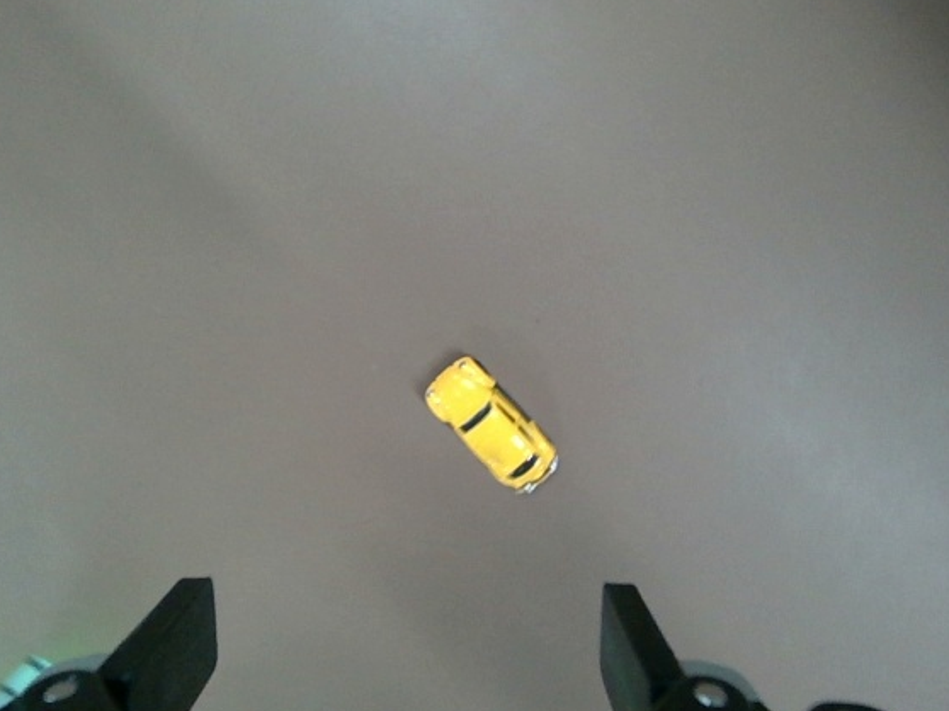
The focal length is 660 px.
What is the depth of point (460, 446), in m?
0.50
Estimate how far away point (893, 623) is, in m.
0.51
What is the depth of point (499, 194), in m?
0.47
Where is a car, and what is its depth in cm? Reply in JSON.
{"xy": [490, 422], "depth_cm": 46.0}
